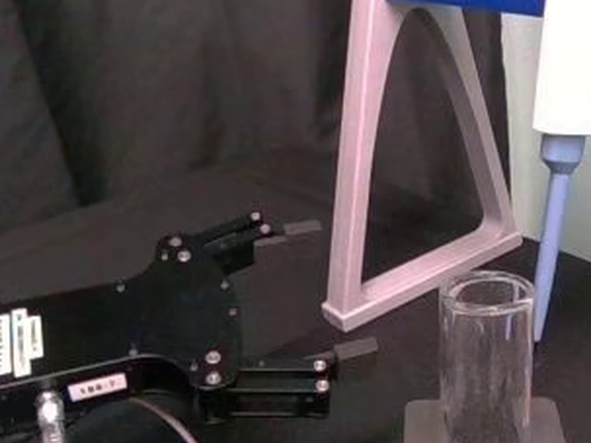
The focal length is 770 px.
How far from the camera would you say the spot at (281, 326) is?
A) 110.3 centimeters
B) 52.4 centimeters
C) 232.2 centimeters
B
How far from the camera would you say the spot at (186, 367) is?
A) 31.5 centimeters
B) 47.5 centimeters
A
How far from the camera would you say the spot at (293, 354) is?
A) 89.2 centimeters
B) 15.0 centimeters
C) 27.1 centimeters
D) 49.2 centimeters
D
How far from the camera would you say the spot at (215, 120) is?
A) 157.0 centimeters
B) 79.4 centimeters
B
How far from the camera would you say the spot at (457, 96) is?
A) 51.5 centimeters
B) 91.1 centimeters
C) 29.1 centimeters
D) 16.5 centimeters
A
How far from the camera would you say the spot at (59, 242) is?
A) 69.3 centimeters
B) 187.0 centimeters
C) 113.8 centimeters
A
